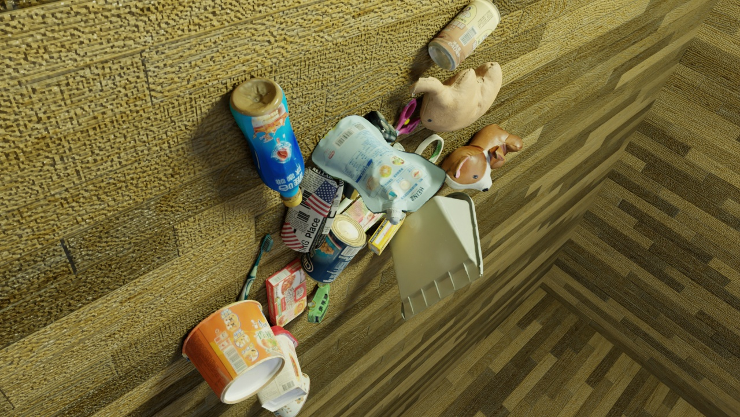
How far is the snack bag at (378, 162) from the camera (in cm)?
77.4
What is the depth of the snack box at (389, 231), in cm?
108.2
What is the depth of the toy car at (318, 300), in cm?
108.7
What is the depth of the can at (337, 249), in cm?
94.0
